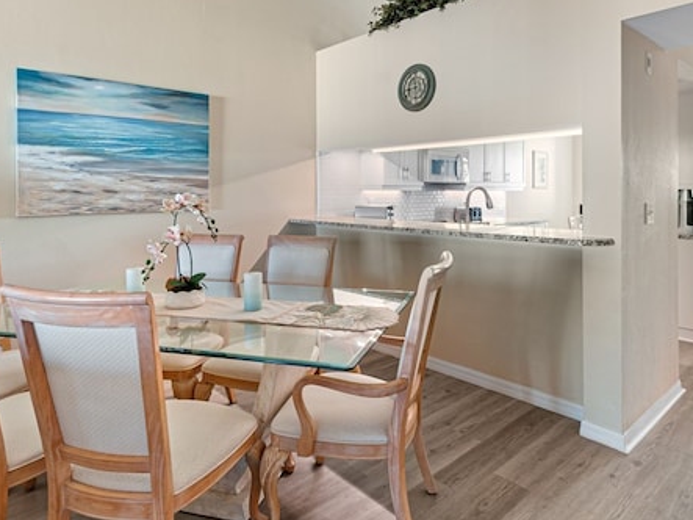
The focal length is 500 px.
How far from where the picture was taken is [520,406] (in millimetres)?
3040

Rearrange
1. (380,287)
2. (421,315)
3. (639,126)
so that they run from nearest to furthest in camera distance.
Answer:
(421,315)
(639,126)
(380,287)

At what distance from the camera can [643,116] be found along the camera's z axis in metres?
2.62

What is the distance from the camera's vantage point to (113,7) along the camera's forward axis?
330 centimetres

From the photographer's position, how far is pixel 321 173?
462 cm

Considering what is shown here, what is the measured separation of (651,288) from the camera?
279cm

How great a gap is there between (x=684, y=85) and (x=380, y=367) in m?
3.22

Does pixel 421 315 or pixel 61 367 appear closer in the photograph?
pixel 61 367

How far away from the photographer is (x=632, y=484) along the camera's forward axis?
2221mm

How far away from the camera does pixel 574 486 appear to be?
2.21 metres

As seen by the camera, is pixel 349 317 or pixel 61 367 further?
pixel 349 317

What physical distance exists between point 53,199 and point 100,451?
2.27m

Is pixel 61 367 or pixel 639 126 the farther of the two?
pixel 639 126

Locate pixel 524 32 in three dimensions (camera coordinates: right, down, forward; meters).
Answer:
(1.04, -1.33, 2.84)

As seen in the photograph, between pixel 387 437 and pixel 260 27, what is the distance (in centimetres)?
355

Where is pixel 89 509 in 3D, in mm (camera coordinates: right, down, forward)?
(-719, 699, 1442)

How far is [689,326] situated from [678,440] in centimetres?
211

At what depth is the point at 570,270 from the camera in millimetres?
2842

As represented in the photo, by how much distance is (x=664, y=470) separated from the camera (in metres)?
2.33

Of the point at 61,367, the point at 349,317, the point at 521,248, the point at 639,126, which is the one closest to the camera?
the point at 61,367

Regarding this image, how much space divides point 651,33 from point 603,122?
567mm

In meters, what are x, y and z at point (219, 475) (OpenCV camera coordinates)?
(-0.40, 0.67, 1.60)

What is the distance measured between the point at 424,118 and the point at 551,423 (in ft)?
6.98
